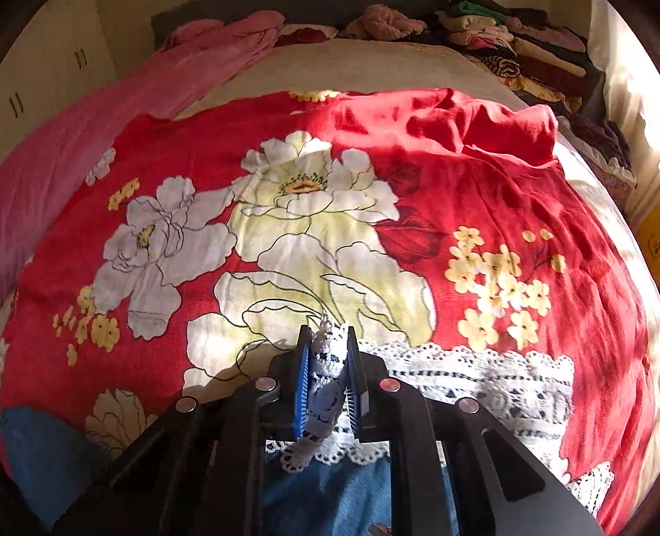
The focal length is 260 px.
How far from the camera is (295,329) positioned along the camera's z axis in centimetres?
14.7

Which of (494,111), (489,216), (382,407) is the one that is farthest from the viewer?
(494,111)

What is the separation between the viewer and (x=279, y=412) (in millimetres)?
69

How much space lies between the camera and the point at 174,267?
0.171 m

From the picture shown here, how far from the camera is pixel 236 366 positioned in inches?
5.29

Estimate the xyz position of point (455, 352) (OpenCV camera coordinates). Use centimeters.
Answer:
(7.4, 5.0, 13.5)

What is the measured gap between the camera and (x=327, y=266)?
16.8cm

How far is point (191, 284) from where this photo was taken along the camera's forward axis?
16.2cm

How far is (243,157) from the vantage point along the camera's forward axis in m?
0.237

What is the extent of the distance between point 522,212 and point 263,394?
0.800ft

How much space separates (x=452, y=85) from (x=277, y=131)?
1.669 ft

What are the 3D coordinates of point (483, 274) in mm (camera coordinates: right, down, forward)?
(109, 5, 162)

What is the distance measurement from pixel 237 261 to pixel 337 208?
0.084 m

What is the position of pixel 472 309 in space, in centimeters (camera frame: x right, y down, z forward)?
(9.3, 2.7, 14.9)

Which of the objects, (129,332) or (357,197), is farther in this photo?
(357,197)

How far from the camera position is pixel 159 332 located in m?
0.145

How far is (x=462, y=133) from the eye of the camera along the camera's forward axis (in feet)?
0.805

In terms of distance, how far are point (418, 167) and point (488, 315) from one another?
152 millimetres

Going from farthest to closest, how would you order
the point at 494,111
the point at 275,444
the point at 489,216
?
1. the point at 494,111
2. the point at 489,216
3. the point at 275,444

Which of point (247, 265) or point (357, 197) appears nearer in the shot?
point (247, 265)

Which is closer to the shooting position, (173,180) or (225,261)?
(225,261)

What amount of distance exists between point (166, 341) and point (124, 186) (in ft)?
0.674

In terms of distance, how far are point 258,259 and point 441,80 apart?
65.1cm
